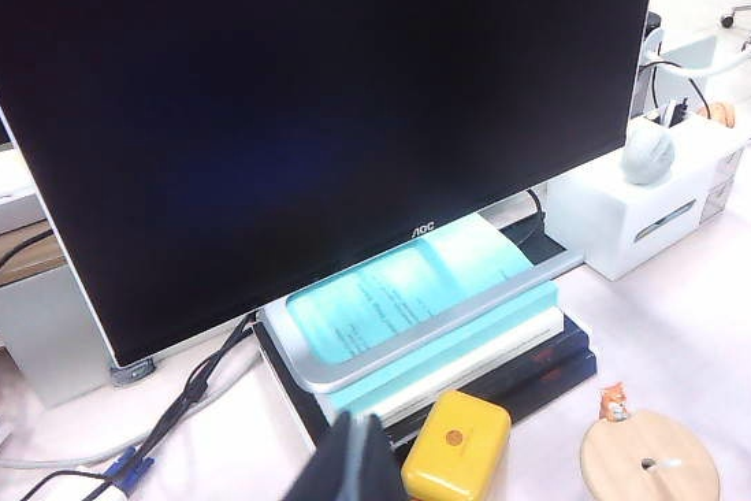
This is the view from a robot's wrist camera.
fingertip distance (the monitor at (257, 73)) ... 35 cm
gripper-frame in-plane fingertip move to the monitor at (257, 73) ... 10 cm left, 6 cm down
